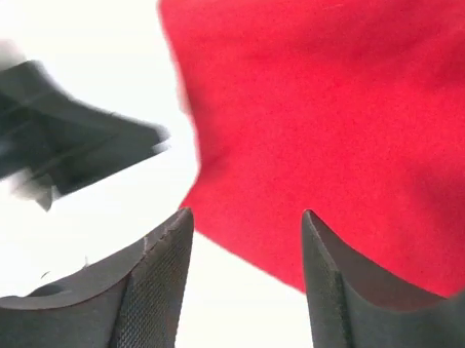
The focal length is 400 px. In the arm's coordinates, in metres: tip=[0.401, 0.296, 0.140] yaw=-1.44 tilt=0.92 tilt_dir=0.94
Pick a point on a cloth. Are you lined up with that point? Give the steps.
Cloth: pixel (381, 76)
Spot straight below the gripper: (399, 155)
Gap right in the picture: about -0.013 m
Gap up in the picture: about 0.044 m
Picture right, in the arm's axes = (cos(yaw), sin(yaw)) = (cos(-1.44), sin(-1.44)) = (0.130, -0.991)
Picture up, in the arm's axes = (-sin(yaw), cos(yaw)) = (0.991, 0.130)
Move = gap right * picture right + gap up * picture up = -0.013 * (0.130, -0.991) + 0.044 * (0.991, 0.130) = (0.042, 0.019) m
New position = tip + move = (0.401, 0.296) + (0.042, 0.019) = (0.443, 0.315) m
Distance to move = sqrt(0.042^2 + 0.019^2) = 0.046 m
Lined up (within 0.02 m)? 0.046 >= 0.02, so no
